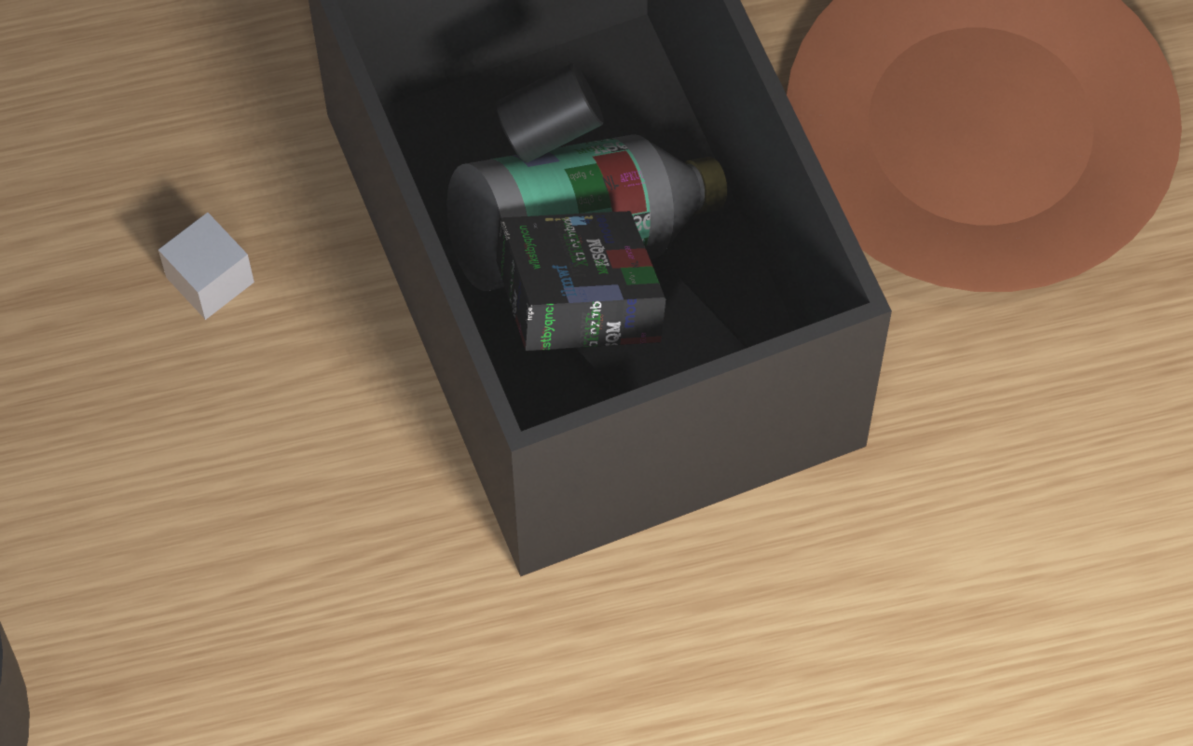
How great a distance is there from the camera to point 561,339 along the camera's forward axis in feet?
5.224

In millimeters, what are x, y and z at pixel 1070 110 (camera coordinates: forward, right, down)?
(1789, 267, -148)

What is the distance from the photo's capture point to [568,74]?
5.408 feet

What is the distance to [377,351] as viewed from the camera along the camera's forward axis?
68.26 inches

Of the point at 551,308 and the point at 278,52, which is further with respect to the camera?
the point at 278,52

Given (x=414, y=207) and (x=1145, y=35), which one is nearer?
(x=414, y=207)

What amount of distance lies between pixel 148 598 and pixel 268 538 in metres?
0.071

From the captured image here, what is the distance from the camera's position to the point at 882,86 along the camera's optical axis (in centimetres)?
179.6

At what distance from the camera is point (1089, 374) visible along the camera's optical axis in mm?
1727

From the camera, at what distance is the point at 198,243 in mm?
1723

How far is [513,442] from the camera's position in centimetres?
152.7

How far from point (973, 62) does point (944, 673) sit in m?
0.365

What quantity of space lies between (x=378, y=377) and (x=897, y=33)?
0.358m

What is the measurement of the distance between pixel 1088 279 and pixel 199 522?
504mm

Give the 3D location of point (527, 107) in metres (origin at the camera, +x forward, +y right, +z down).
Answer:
(1.649, -0.036, -0.138)

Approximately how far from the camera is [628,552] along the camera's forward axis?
1.685 metres

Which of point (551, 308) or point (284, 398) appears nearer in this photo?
point (551, 308)

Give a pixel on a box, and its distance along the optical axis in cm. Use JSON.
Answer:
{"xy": [580, 281], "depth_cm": 159.7}
